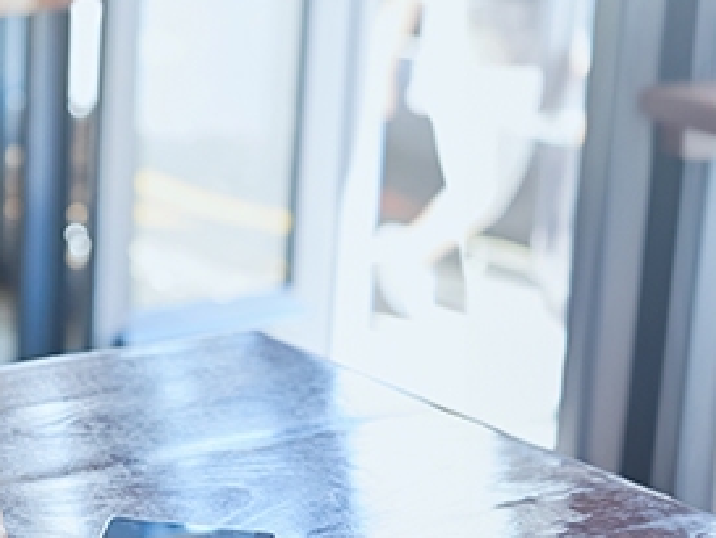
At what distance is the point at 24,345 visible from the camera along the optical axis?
3.97 meters

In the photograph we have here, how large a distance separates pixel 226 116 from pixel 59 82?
43cm

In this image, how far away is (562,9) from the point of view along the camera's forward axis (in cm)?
327

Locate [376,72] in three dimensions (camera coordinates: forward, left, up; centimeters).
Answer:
(364, -3, 34)

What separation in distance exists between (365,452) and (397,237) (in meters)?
2.02

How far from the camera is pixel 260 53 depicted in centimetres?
368

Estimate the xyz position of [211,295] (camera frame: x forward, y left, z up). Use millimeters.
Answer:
(3820, 269, -48)

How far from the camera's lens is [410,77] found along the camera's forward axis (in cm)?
357

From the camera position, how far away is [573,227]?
3.05 meters

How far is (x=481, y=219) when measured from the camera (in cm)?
347

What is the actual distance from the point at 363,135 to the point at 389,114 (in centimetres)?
9

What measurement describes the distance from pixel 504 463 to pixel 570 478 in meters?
0.05

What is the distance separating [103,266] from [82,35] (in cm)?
59

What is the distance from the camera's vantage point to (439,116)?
3521 mm

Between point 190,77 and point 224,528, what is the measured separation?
2232 millimetres

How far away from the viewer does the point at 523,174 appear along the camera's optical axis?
3.41 meters

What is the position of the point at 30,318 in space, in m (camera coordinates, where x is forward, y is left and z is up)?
(3.97, 0.63, -0.10)

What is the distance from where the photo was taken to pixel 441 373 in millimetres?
3580
